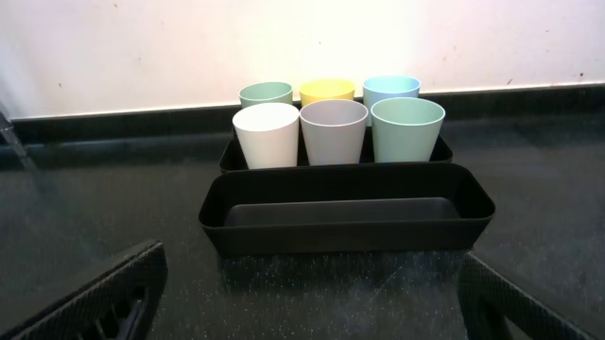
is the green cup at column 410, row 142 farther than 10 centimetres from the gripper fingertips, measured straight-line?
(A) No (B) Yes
B

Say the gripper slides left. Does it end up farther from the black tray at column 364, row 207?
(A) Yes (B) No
A

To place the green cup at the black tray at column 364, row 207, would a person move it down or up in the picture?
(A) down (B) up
A

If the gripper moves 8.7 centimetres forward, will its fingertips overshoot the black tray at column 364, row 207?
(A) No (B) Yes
A

